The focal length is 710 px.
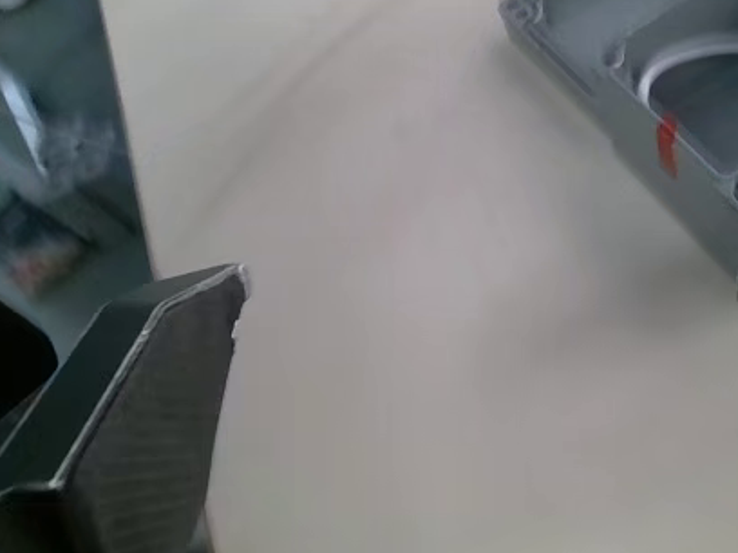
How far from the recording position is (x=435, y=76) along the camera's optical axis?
29.9 cm

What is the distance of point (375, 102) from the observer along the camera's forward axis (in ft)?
1.01

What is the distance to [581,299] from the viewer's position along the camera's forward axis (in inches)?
8.39

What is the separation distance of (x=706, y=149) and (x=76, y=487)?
0.688 ft

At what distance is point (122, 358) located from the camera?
2.81 inches

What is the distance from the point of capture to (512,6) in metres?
0.27

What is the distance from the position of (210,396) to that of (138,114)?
331 mm

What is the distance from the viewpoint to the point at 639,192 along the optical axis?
0.734 feet

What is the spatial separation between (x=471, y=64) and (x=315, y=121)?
0.07 metres

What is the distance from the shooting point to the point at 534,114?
0.26m

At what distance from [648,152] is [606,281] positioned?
4.1cm

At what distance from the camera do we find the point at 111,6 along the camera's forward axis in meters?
0.47

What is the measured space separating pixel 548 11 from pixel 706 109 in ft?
0.27

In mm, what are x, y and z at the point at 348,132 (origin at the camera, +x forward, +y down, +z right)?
(305, -62, -9)

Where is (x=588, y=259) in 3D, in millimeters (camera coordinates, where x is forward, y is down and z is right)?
(219, -5, 70)

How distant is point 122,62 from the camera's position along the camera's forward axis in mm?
424

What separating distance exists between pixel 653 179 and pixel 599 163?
0.087 ft

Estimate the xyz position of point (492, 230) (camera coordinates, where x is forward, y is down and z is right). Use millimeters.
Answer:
(242, -16, 43)
